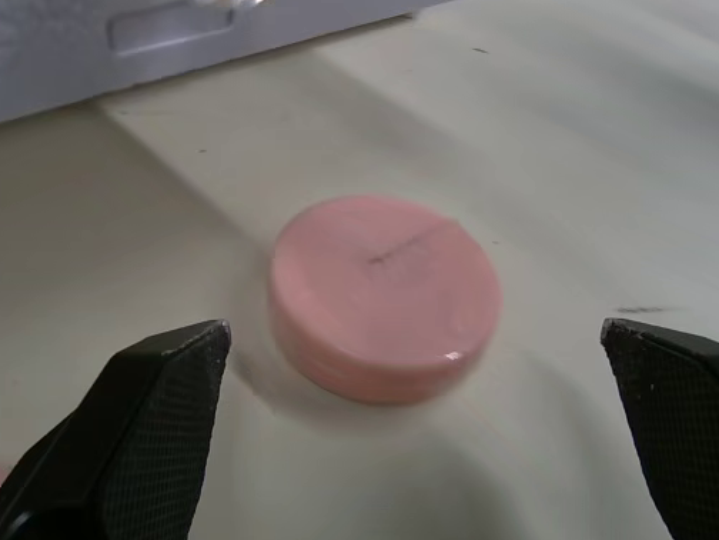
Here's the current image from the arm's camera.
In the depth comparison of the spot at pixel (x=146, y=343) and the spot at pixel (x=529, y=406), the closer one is the spot at pixel (x=146, y=343).
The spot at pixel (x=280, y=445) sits 0.111 m from the camera.
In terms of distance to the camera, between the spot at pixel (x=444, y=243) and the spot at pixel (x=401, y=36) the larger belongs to the spot at pixel (x=401, y=36).
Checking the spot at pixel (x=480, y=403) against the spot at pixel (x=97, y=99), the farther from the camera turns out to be the spot at pixel (x=97, y=99).
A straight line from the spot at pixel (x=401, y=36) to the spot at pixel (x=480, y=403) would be 0.194 m long.
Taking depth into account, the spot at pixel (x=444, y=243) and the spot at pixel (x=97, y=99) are 0.127 m apart.
